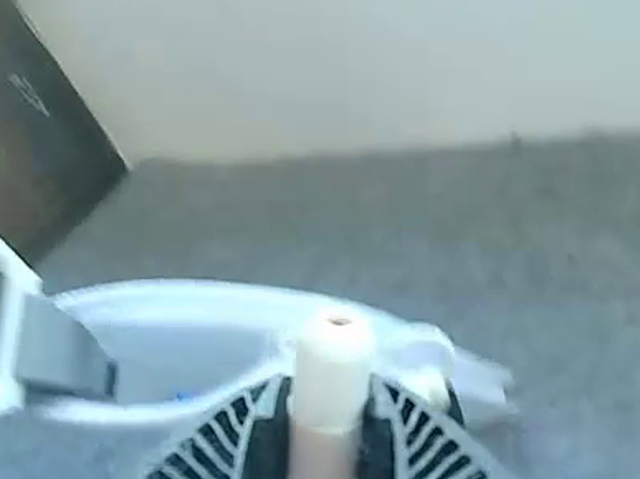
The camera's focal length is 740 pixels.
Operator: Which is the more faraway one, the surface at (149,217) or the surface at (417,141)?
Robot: surface at (149,217)
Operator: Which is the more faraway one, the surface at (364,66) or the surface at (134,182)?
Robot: surface at (134,182)
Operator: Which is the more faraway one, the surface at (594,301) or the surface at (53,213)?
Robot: surface at (53,213)
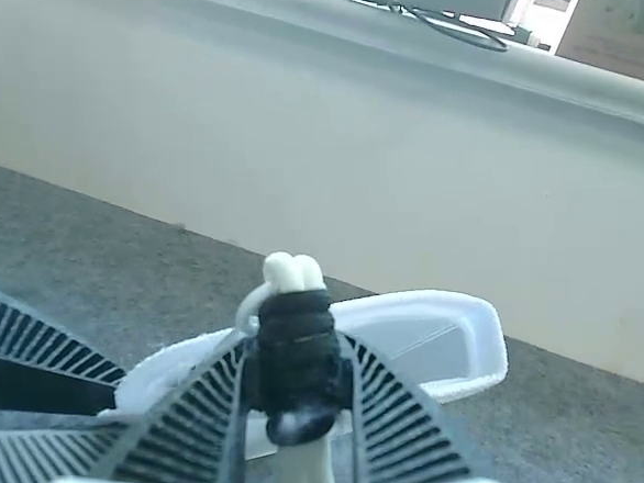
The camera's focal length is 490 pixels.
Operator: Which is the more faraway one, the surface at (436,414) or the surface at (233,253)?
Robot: surface at (233,253)
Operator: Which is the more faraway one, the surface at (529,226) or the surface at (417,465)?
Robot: surface at (529,226)
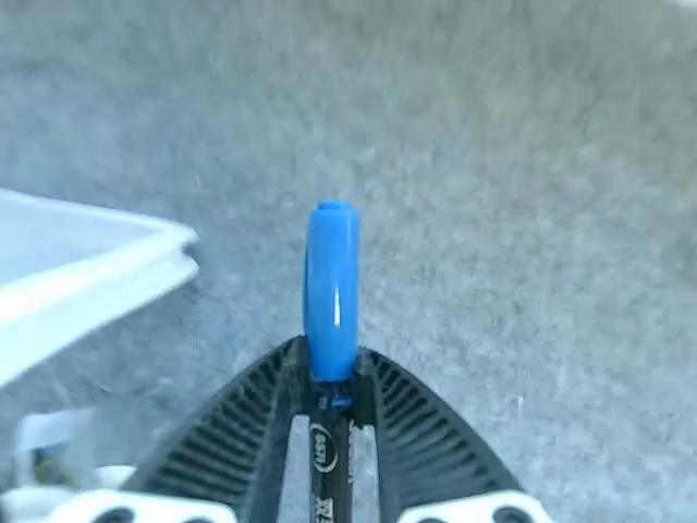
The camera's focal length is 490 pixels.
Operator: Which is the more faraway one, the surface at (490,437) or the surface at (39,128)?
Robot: surface at (39,128)
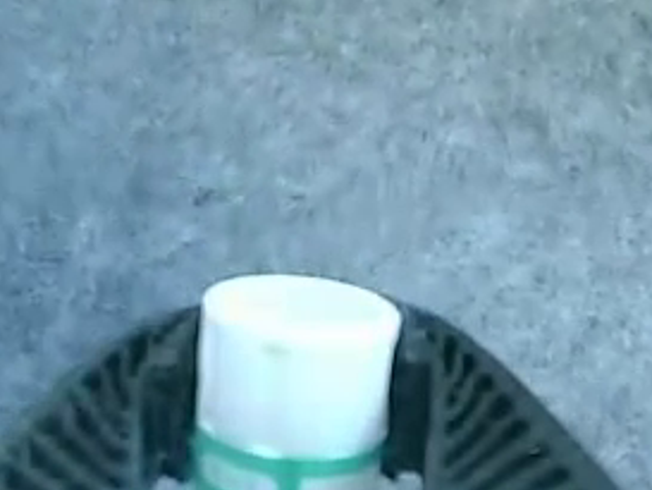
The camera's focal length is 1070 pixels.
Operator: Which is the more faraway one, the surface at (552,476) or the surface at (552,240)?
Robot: surface at (552,240)
